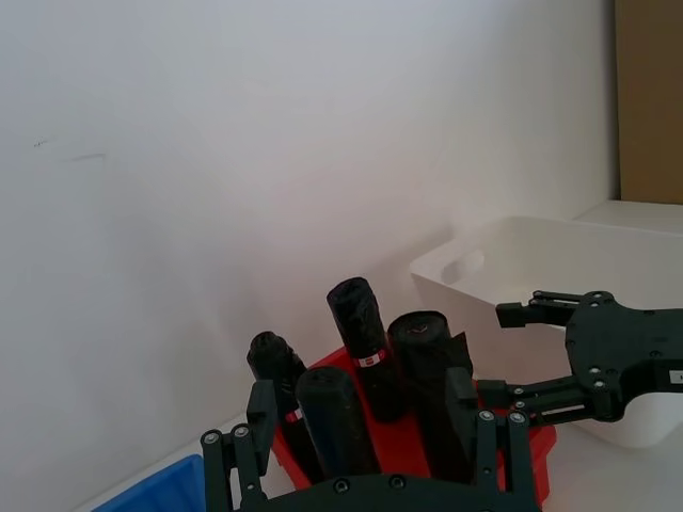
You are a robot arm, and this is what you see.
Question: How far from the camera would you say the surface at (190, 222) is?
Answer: ~47.1 cm

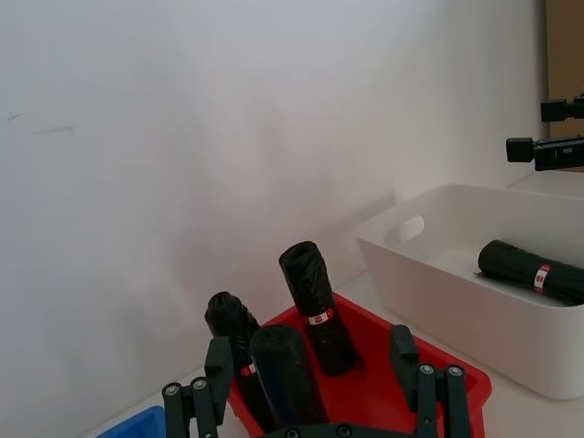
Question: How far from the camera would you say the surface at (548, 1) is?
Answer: ~69.8 cm

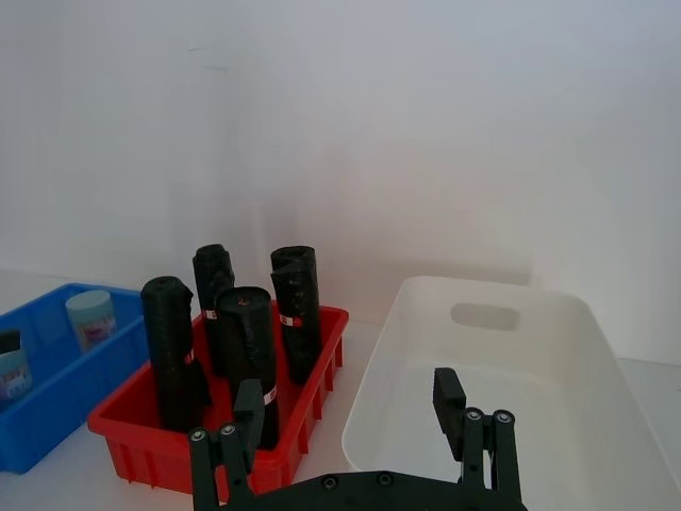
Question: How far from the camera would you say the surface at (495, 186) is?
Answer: ~50.4 cm

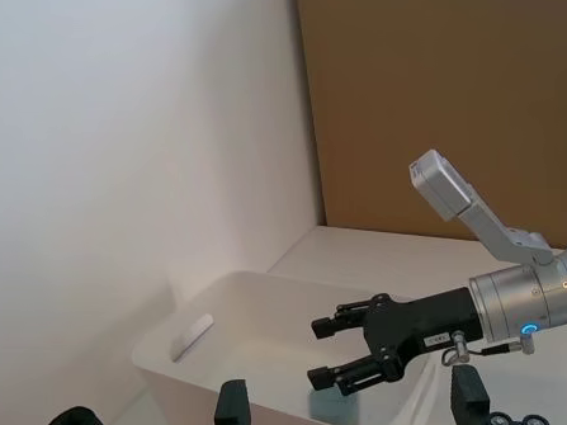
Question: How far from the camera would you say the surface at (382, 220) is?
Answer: ~92.5 cm

